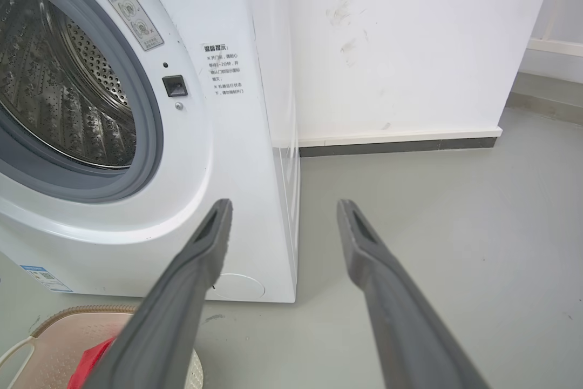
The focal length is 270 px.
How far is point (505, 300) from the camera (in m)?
0.523
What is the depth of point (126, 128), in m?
0.678
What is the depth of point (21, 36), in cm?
50.9
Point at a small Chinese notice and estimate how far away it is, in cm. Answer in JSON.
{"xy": [222, 57], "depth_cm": 24.9}
